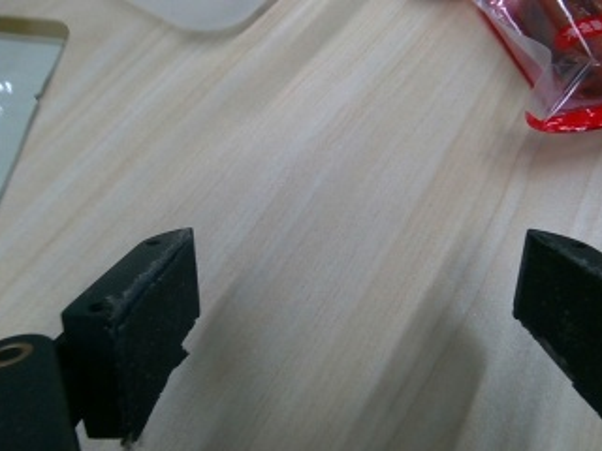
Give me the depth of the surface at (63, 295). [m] 0.116
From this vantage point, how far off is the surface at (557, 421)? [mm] 101
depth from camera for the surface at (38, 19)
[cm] 16.1
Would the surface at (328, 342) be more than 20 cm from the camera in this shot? No
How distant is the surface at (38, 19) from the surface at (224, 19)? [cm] 7.3
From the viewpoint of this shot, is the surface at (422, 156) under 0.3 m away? Yes
